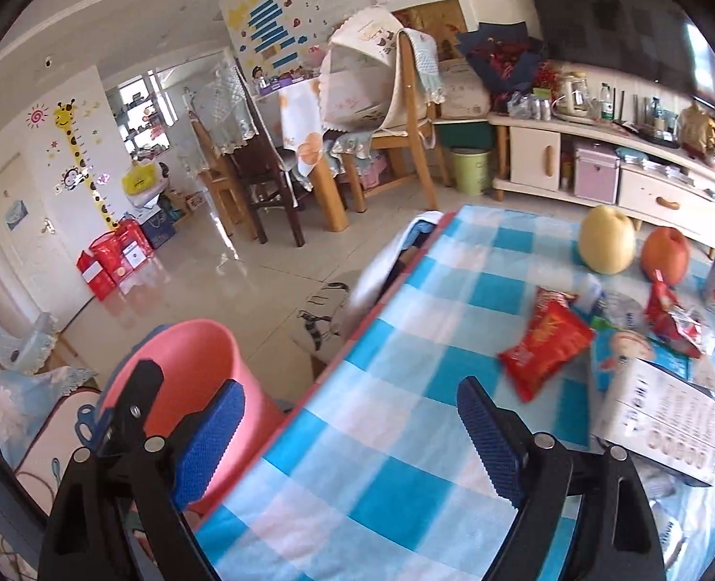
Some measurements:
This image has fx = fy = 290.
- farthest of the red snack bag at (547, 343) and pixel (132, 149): pixel (132, 149)
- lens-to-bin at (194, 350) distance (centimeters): 31.9
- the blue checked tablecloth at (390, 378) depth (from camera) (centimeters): 24.8
